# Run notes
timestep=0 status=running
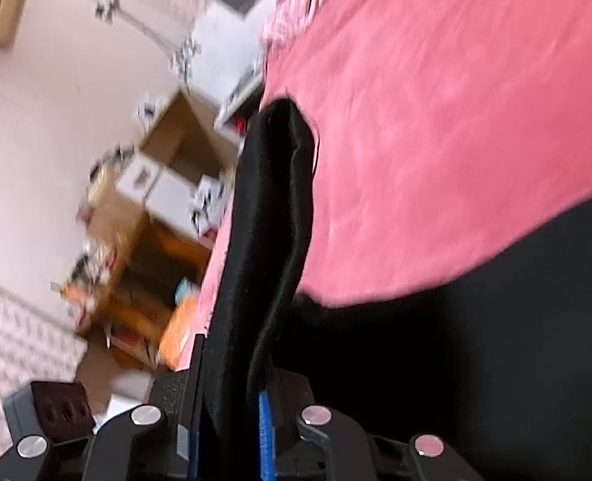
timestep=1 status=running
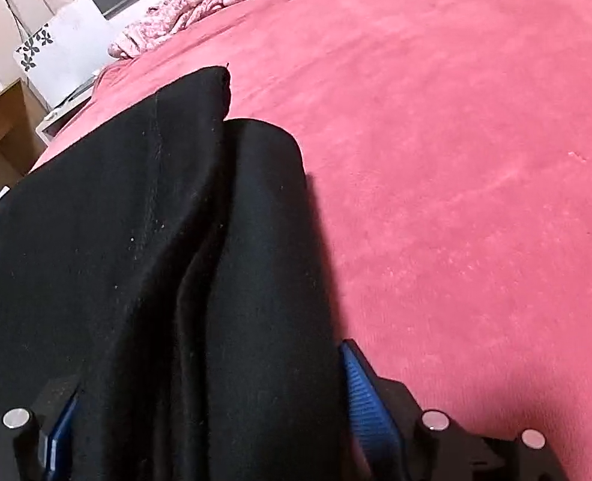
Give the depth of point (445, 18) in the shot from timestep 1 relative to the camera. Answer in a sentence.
The photo places point (445, 18) in the shot from timestep 1 at a depth of 307 millimetres.
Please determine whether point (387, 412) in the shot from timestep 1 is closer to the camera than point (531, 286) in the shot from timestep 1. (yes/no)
yes
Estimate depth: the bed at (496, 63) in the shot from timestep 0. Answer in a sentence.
The camera is separated from the bed at (496, 63) in the shot from timestep 0 by 325 millimetres.
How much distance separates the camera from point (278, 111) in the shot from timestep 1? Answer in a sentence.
Point (278, 111) in the shot from timestep 1 is at a depth of 277 millimetres.
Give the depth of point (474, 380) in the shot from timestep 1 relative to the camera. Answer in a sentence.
Along the camera's viewing axis, point (474, 380) in the shot from timestep 1 is 103 millimetres out.
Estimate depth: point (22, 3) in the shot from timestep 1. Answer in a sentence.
The range from the camera to point (22, 3) in the shot from timestep 1 is 1238 millimetres.
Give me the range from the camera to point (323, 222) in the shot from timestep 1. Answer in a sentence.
Point (323, 222) in the shot from timestep 1 has a depth from the camera of 176 millimetres.
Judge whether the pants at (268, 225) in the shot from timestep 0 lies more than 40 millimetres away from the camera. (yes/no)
yes
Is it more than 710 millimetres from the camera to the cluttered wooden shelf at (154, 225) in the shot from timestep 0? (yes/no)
yes
